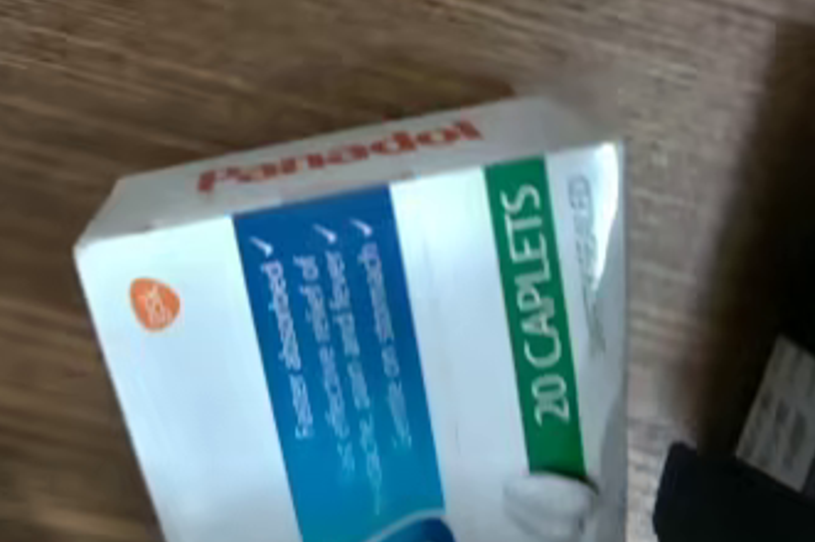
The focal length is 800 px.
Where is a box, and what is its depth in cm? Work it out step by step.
Position in the image: (355, 284)
Opposite edges: (111, 372), (623, 363)
Apparent size = √((623 − 111)² + (372 − 363)²) = 512 px
Physical size ≈ 4.7 cm
Depth = focal length × physical size / apparent size = 800 × 4.7 / 512 = 7.3 cm
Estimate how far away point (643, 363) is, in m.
0.11
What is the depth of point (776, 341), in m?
0.11
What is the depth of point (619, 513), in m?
0.08
